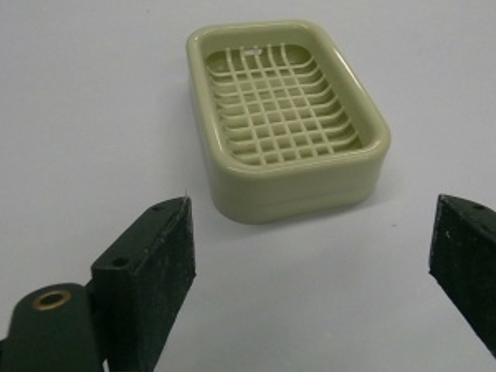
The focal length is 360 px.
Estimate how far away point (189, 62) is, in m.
0.191
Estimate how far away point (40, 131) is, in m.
0.196
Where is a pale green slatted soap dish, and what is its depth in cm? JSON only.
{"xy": [296, 136], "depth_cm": 18.1}
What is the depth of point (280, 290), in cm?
15.0
